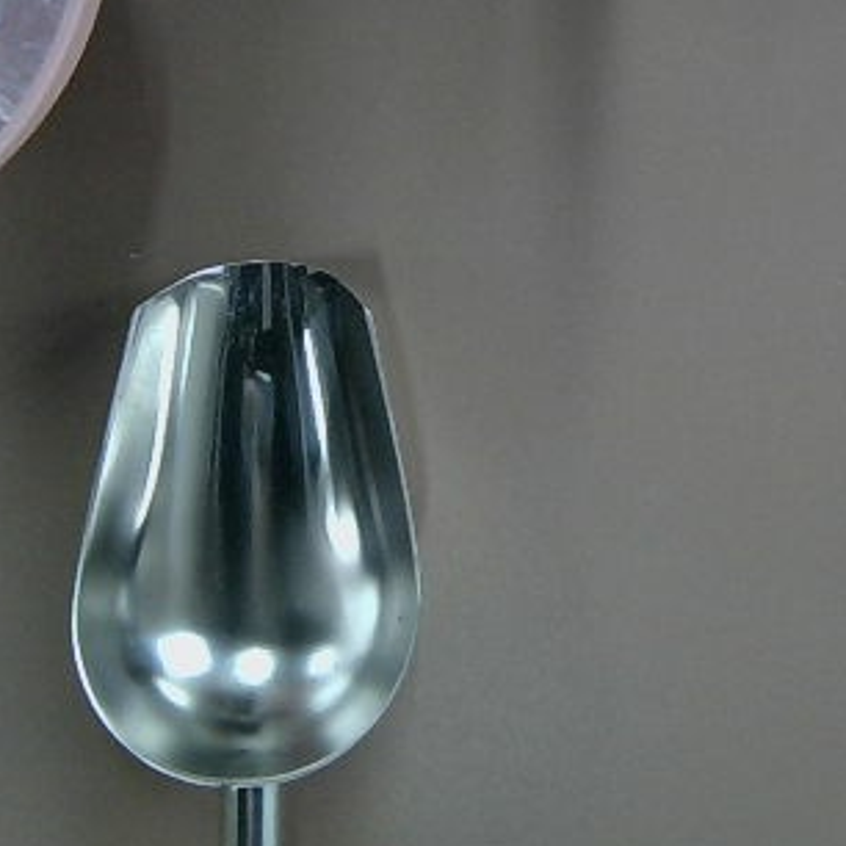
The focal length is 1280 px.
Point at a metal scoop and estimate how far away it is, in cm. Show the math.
Location: (244, 515)
Edges: (77, 569), (419, 595)
Span in the image = sqrt((419 - 77)^2 + (595 - 569)^2) = 343 px
Real span: about 9.7 cm
Distance = focal length * real span / span in the image = 1280 * 9.7 / 343 = 36.2 cm
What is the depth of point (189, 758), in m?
0.356
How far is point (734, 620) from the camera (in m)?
0.416
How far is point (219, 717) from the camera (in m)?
0.363
